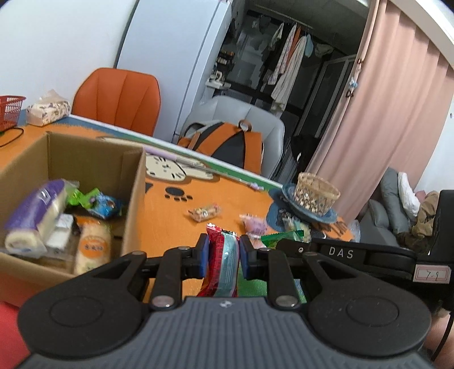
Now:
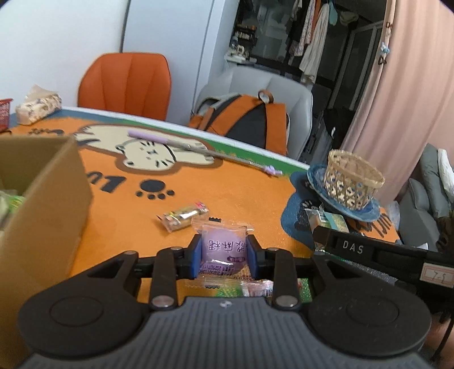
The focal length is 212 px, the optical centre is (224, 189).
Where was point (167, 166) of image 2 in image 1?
[181, 178]
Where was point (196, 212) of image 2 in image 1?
[214, 210]
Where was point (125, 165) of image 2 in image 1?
[148, 174]
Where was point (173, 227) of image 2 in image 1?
[201, 218]
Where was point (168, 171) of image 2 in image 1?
[182, 182]
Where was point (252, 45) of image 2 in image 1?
[228, 71]
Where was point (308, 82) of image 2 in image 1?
[278, 110]
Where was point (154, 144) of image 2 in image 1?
[165, 160]
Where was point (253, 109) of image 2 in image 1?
[233, 135]
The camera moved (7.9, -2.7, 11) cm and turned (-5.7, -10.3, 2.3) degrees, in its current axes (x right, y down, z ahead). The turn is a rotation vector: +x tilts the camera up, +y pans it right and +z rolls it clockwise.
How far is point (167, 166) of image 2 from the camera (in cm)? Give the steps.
Same point in image 1: (181, 178)
Lens distortion: small
Corrected for the turn = (181, 178) rotated by (5.7, 10.3, -2.3) degrees = (219, 158)
Shift in x = 219 − 167 = 52 px
Pixels from centre = 219 − 224 = -5 px
Depth = (focal length × move right − pixels from centre × move ahead) ÷ shift = (212 × 7.9 − (-5) × 11) ÷ 52 = (1674.8 − (-55)) ÷ 52 = 1729.8 ÷ 52 = 33.3 cm
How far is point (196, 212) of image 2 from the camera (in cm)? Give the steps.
Same point in image 1: (214, 210)
Lens distortion: small
Corrected for the turn = (214, 210) rotated by (5.7, 10.3, -2.3) degrees = (253, 188)
Shift in x = 253 − 196 = 57 px
Pixels from centre = 253 − 224 = 29 px
Depth = (focal length × move right − pixels from centre × move ahead) ÷ shift = (212 × 7.9 − 29 × 11) ÷ 57 = (1674.8 − 319) ÷ 57 = 1355.8 ÷ 57 = 23.8 cm
